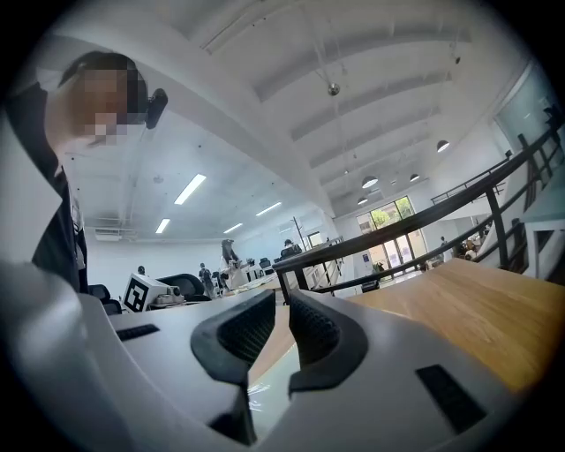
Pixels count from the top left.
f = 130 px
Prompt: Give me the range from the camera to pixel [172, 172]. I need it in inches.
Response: ~109.6 in

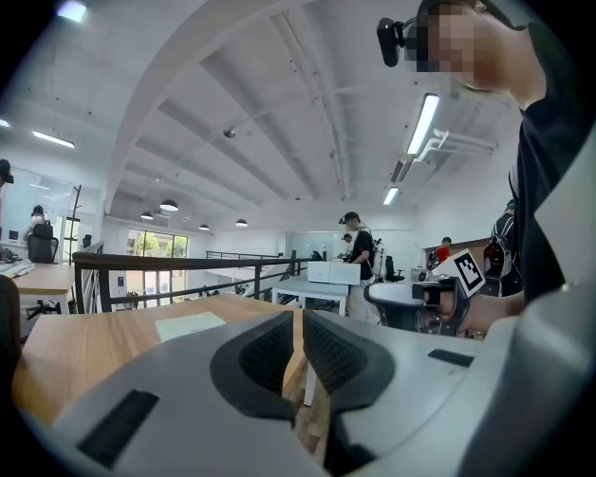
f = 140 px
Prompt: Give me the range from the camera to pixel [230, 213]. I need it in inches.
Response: ~306.0 in

